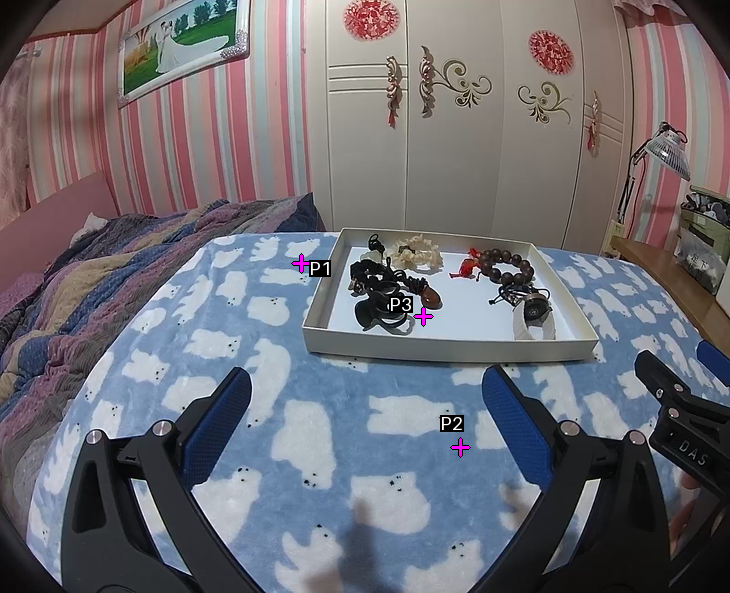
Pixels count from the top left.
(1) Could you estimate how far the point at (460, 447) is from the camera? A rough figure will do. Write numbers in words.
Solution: one hundred ninety-four millimetres
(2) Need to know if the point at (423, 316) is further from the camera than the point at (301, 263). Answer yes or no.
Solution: no
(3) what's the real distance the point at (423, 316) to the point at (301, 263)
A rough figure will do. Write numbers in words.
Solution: two hundred four millimetres
